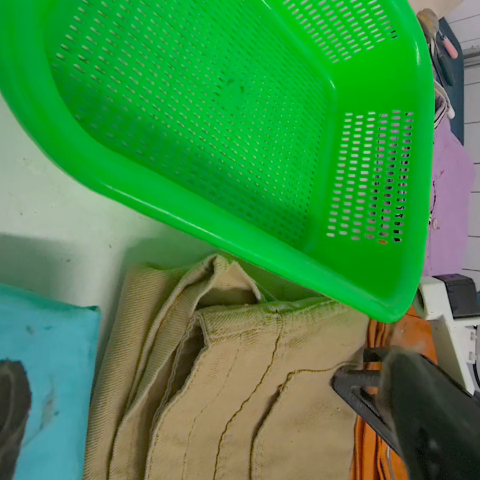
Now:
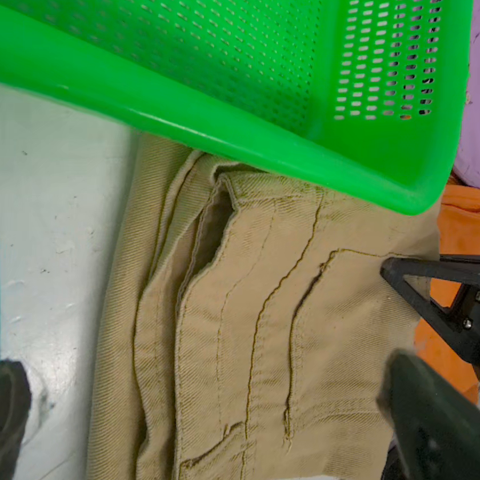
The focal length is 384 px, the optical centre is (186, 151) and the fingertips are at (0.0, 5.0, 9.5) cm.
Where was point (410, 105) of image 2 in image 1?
[386, 232]
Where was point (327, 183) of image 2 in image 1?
[320, 291]
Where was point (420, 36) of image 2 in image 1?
[393, 180]
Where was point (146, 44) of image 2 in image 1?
[196, 171]
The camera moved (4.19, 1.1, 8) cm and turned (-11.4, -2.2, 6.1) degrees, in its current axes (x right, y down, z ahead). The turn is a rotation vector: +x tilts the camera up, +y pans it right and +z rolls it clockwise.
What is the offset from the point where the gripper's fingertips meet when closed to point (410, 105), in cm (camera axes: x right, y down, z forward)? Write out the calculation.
Match in image 1: (386, 232)
Lens distortion: small, but non-square pixels can throw off triangulation
Estimated depth ≈ 26.5 cm
Right of the camera ≈ 15.5 cm
Down from the camera ≈ -3.0 cm
From the fingertips = (right, down, depth) - fingertips = (15.5, -3.0, 26.5) - (0.0, 5.0, 9.5) = (15.5, -8.0, 17.0) cm
Between the fingers? no
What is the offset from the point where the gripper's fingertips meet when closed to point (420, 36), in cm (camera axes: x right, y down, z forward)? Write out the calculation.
Match in image 1: (393, 180)
Lens distortion: small, but non-square pixels can throw off triangulation
Estimated depth ≈ 26.9 cm
Right of the camera ≈ 16.4 cm
Down from the camera ≈ -7.6 cm
From the fingertips = (right, down, depth) - fingertips = (16.4, -7.6, 26.9) - (0.0, 5.0, 9.5) = (16.4, -12.6, 17.4) cm
Between the fingers? no
